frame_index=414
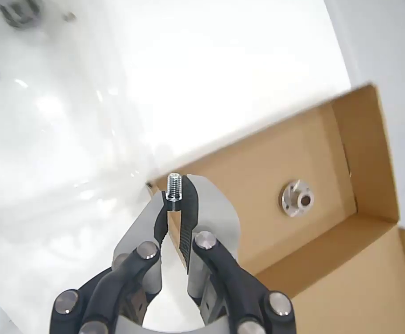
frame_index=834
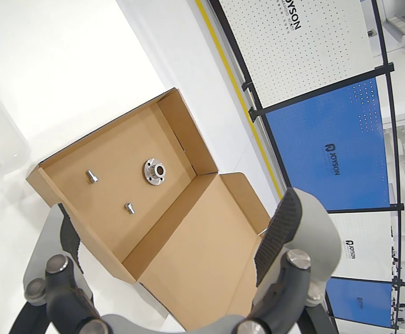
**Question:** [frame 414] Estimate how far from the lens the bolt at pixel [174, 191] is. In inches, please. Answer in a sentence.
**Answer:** The photo places the bolt at pixel [174, 191] at a depth of 4.6 inches.

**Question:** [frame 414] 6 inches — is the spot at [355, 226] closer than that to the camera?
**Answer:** No.

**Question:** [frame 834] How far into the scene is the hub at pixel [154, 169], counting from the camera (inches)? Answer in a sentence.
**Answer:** The z-distance from the camera to the hub at pixel [154, 169] is 16.3 inches.

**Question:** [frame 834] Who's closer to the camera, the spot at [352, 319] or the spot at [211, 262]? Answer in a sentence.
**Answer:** When the spot at [352, 319] and the spot at [211, 262] are compared by distance to the camera, the closer is the spot at [211, 262].

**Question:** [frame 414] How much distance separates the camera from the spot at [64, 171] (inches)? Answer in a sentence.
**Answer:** Measured from the camera, the spot at [64, 171] is 9.2 inches away.

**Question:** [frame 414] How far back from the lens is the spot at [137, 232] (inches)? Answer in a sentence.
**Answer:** The spot at [137, 232] lies at roughly 3.6 inches from the camera.

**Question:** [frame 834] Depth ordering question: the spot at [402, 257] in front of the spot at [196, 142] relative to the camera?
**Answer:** No.

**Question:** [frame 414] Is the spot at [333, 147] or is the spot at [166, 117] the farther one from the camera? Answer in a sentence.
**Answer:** Between the spot at [333, 147] and the spot at [166, 117], the more distant from the lens is the spot at [333, 147].

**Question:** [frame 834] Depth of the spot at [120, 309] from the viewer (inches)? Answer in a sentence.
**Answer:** Looking through the camera, the spot at [120, 309] is about 13.0 inches away.

